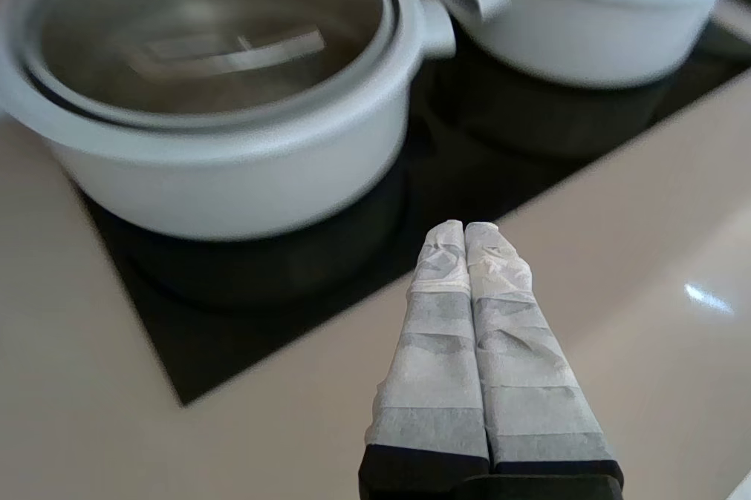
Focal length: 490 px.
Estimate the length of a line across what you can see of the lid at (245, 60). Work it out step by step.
Real span: about 25.1 cm
Endpoints: (25, 60), (374, 60)
Span in the image = 374 - 25 = 349 px
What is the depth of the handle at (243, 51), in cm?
49.0
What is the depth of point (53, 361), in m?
0.342
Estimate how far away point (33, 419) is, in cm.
32.0
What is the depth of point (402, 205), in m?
0.459
